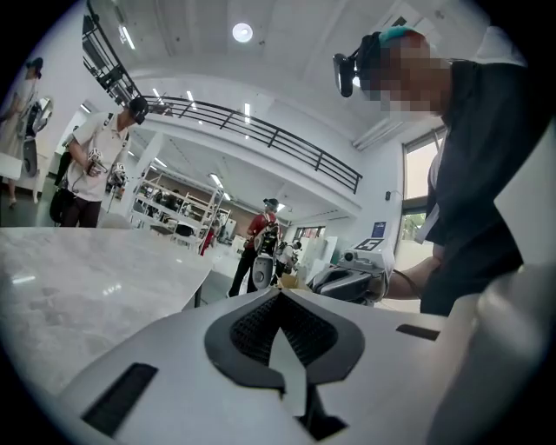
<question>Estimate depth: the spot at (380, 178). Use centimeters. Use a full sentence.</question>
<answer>In this image, the depth of the spot at (380, 178) is roughly 267.8 centimeters.</answer>
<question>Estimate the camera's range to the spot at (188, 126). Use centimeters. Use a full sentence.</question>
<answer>Measured from the camera, the spot at (188, 126) is 222.2 centimeters away.</answer>
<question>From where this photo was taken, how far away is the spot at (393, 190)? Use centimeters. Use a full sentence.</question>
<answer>In camera coordinates, the spot at (393, 190) has a depth of 225.8 centimeters.</answer>
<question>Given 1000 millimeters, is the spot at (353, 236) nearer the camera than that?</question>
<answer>no</answer>
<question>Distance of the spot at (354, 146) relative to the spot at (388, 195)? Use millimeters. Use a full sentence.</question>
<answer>The 3D distance between the spot at (388, 195) and the spot at (354, 146) comes to 2270 millimeters.</answer>
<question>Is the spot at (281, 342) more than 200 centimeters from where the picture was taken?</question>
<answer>no</answer>
